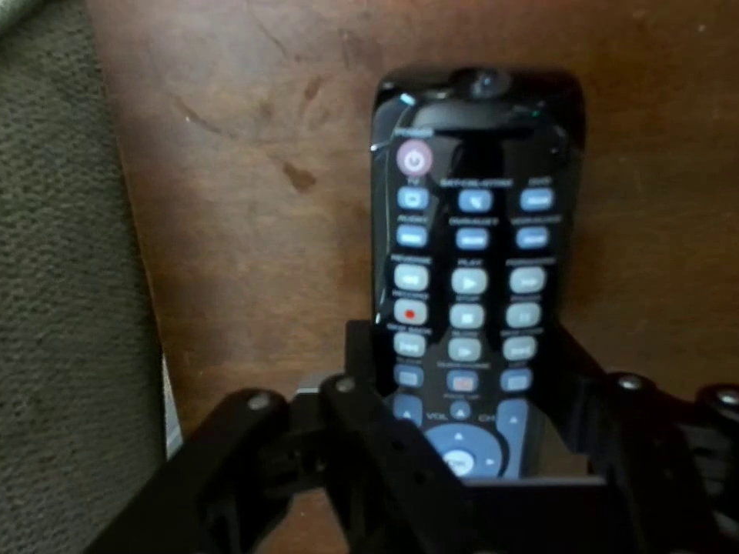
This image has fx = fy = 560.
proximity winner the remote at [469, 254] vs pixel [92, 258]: remote at [469, 254]
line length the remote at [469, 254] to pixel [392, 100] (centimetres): 4
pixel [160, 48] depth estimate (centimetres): 18
